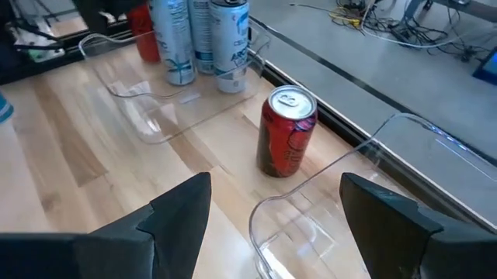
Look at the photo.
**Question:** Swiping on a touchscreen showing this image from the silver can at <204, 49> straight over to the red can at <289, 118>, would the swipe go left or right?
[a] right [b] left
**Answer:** a

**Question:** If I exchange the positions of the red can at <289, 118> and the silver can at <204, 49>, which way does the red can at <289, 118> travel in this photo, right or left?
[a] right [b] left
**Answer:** b

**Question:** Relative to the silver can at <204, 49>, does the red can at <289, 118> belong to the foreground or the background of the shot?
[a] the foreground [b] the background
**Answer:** a

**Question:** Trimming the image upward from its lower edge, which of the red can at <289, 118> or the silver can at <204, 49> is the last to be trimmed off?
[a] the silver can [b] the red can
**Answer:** a

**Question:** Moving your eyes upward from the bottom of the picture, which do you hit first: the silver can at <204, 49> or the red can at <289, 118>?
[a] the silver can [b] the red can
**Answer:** b

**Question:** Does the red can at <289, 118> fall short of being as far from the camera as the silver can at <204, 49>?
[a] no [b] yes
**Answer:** b

